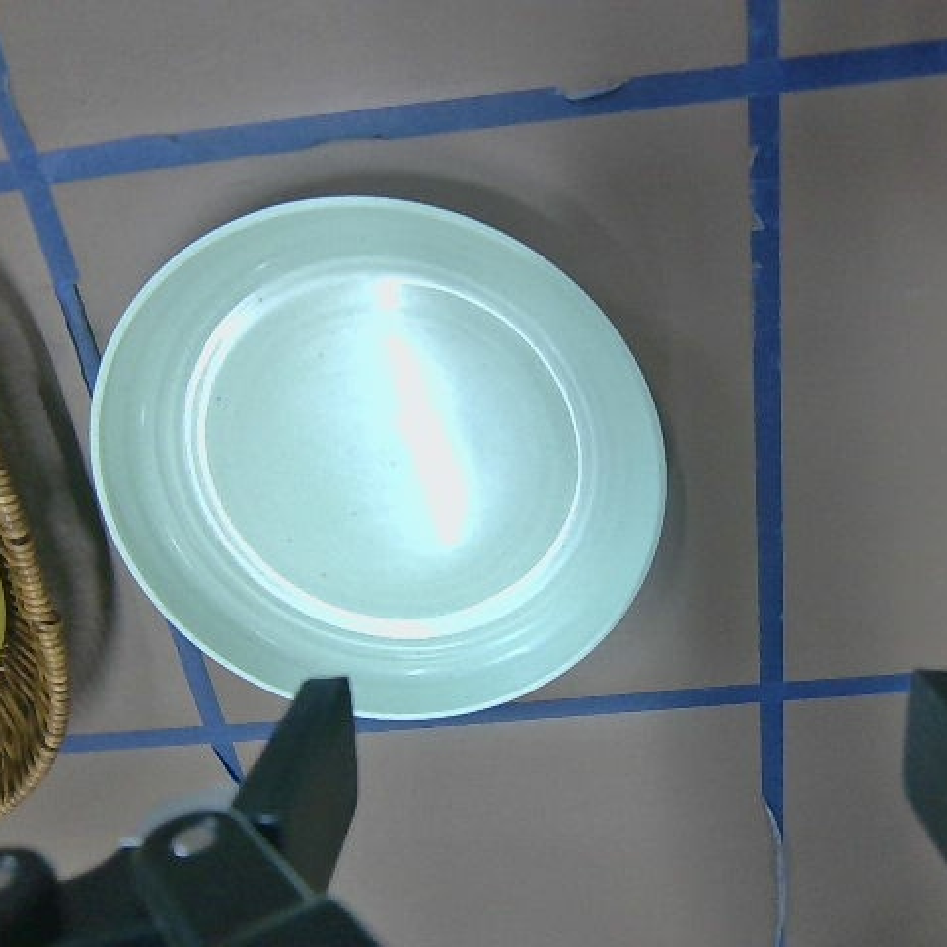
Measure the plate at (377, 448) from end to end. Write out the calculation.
Real size ≈ 19.4 cm
Endpoints: (91, 457), (663, 457)
Size in the image = 663 - 91 = 572 px
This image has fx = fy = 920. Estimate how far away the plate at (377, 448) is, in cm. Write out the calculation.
Depth = focal length * real size / size in the image = 920 * 19.4 / 572 = 31.2 cm
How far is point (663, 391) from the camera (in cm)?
32.7
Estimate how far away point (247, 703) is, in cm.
39.2
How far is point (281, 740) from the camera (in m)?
0.121
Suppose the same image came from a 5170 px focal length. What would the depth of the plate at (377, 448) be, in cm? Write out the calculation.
Depth = focal length * real size / size in the image = 5170 * 19.4 / 572 = 175.3 cm
